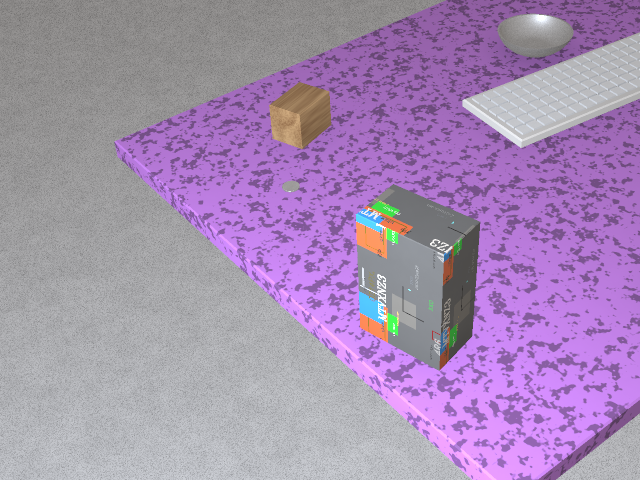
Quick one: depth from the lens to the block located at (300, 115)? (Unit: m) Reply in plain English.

It's 1.24 meters away.

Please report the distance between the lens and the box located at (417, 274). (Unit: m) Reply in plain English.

It's roughly 0.89 meters from the lens.

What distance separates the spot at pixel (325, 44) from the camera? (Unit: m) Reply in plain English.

About 3.42 meters.

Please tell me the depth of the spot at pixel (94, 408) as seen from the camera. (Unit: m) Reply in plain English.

2.14 meters, roughly.

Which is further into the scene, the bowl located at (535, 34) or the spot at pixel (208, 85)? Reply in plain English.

That's the spot at pixel (208, 85).

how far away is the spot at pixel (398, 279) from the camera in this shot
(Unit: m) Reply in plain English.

Approximately 0.91 meters.

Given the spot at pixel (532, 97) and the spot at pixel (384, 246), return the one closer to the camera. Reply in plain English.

The spot at pixel (384, 246) is in front.

